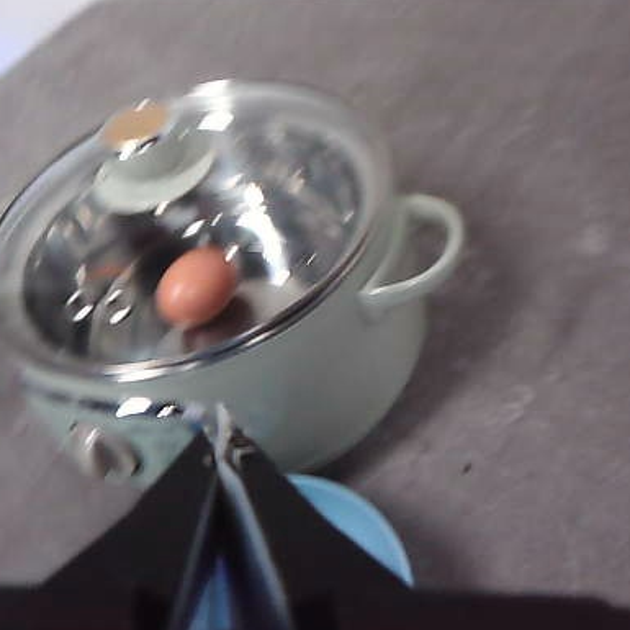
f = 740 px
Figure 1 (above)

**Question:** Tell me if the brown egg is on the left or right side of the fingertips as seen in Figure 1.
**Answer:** left

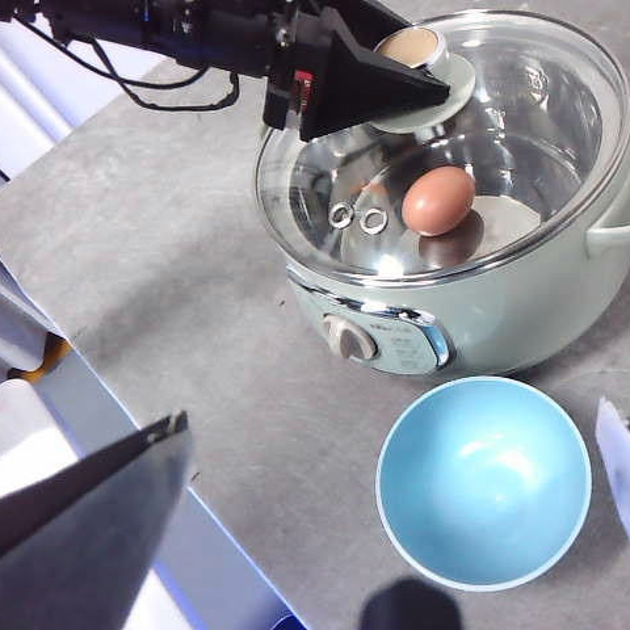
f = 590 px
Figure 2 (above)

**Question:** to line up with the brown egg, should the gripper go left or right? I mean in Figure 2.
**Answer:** right

